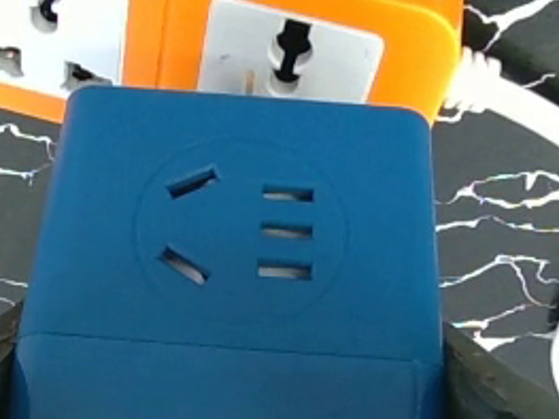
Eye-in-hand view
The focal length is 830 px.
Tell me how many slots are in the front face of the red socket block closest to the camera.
The socket block closest to the camera is blue, not red, and its face has five slots.
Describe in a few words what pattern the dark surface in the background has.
White, marble-like veins
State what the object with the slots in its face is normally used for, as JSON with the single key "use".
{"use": "plugging in electrical devices to supply them with power"}
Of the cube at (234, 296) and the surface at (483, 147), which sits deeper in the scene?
surface at (483, 147)
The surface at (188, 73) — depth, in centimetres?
16.7
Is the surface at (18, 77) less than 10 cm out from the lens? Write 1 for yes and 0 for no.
0
